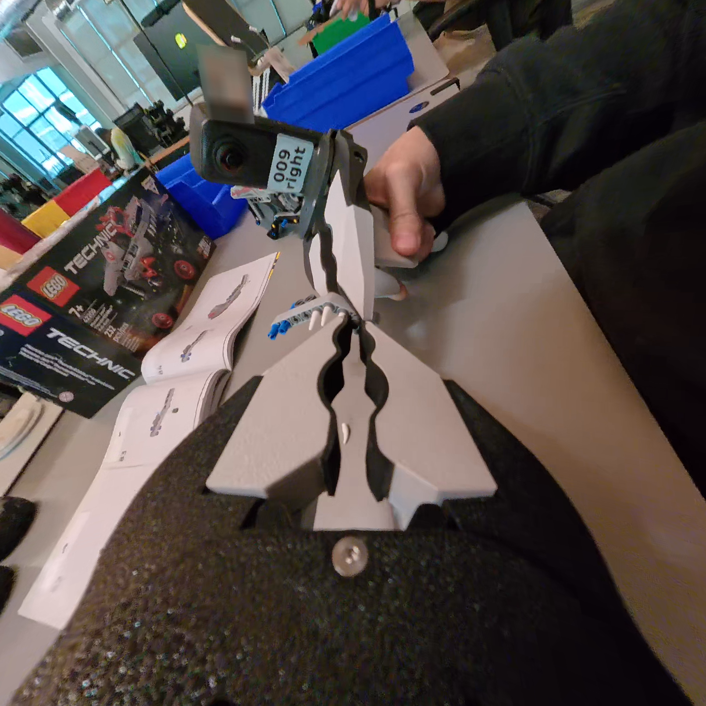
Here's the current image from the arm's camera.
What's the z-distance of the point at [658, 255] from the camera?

142 millimeters.

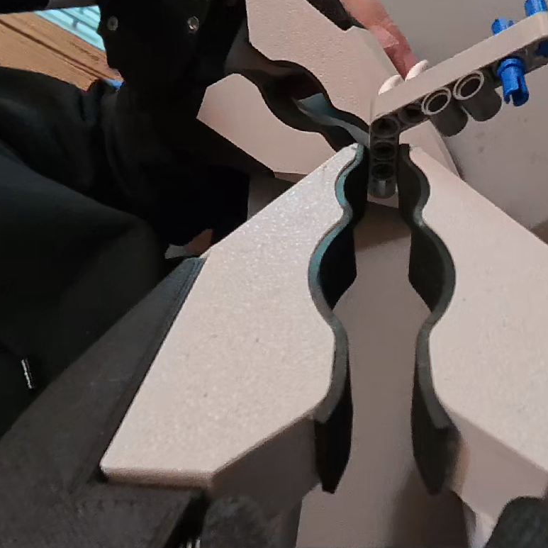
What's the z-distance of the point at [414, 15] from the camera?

258 millimeters.

